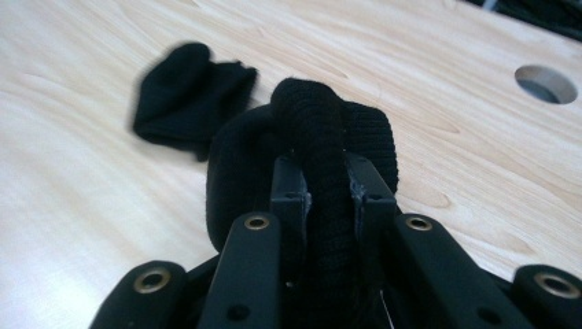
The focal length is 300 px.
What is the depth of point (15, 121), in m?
0.22
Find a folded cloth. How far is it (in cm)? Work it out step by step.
Location: (191, 96)
Edges: (169, 146), (211, 59)
Apparent size = √((211 - 169)² + (146 - 59)²) = 97 px
Physical size ≈ 6.8 cm
Depth = focal length × physical size / apparent size = 300 × 6.8 / 97 = 21.0 cm
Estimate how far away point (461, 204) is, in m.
0.19
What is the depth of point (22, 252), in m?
0.17
